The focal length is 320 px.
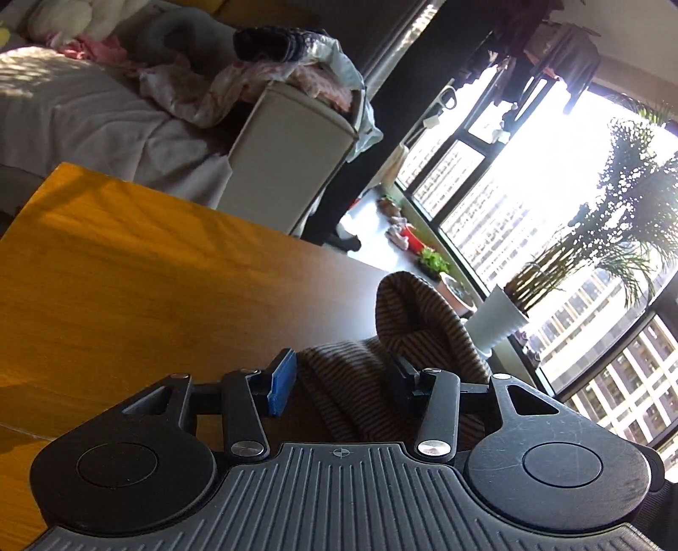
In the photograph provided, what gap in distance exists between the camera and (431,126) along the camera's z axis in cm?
157.9

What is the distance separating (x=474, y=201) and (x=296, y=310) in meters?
2.790

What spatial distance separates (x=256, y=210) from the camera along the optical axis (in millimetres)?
721

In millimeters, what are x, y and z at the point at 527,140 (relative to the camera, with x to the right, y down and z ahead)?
(1654, -1239, 2239)

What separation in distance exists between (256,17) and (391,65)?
0.612 meters

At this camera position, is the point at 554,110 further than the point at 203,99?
Yes

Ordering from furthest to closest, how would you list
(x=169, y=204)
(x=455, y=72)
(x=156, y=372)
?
(x=455, y=72) > (x=169, y=204) > (x=156, y=372)

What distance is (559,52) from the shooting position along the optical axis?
1285mm

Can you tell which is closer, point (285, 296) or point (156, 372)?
point (156, 372)

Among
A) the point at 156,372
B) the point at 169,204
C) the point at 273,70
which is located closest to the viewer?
the point at 156,372

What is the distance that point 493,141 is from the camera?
2.520m

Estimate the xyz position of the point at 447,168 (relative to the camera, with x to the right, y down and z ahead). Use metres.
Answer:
(1.127, -1.179, 3.043)

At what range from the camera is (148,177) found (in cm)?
57.2

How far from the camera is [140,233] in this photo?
0.773ft

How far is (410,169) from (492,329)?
2.475 meters

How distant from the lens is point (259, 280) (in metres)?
0.295

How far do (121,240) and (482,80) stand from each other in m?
3.695

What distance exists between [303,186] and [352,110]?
234 mm

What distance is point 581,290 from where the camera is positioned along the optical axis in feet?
5.348

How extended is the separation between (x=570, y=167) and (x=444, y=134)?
1657 mm

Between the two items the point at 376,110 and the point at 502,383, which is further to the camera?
the point at 376,110

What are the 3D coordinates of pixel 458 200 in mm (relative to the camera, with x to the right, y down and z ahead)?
(1117, -760, 2786)

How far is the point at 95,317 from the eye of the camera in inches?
6.26
